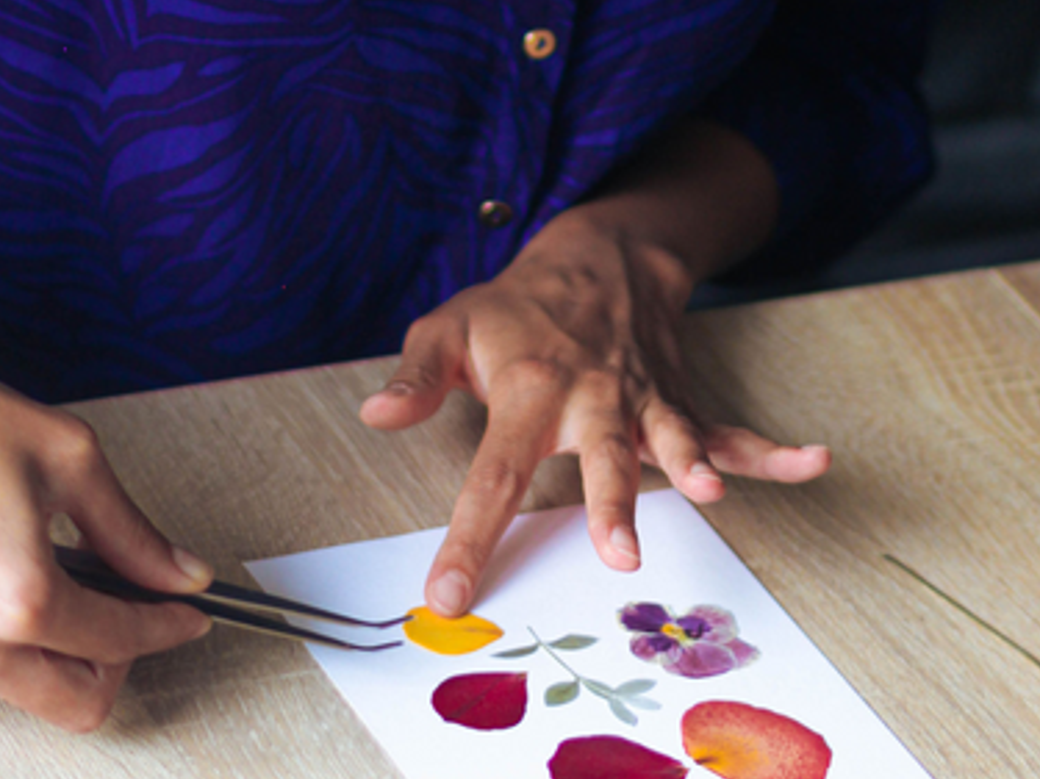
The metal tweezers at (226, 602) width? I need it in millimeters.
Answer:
11 mm
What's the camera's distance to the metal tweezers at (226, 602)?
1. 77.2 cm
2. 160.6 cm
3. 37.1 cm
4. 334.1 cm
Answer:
1. 77.2 cm
